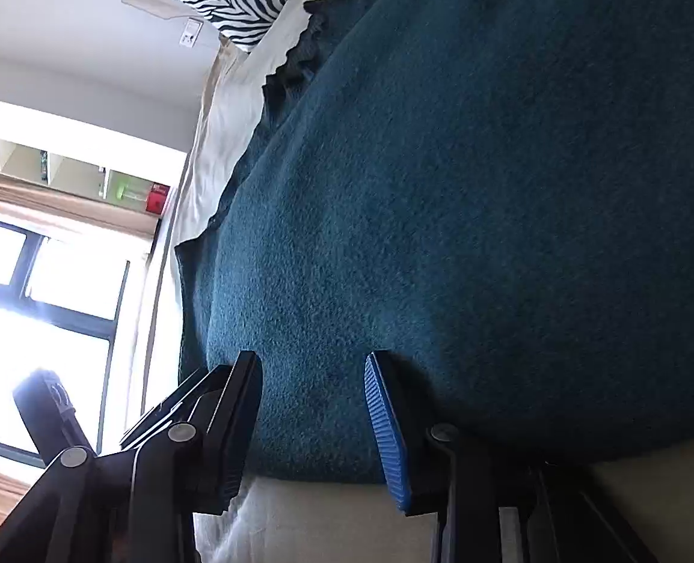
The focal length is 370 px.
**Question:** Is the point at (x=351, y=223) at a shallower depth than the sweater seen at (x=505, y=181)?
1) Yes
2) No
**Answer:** 2

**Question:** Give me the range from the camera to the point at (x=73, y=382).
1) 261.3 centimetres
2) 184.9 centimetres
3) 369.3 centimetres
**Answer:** 2

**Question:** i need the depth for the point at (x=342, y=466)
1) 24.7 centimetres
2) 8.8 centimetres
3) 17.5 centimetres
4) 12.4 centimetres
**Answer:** 4

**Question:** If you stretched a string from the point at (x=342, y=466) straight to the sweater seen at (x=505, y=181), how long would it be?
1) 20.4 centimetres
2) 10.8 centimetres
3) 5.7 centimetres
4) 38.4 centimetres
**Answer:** 2

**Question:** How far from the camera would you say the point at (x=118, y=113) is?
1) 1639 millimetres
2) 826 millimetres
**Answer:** 1

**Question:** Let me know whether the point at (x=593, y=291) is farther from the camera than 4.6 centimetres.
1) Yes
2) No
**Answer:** 1

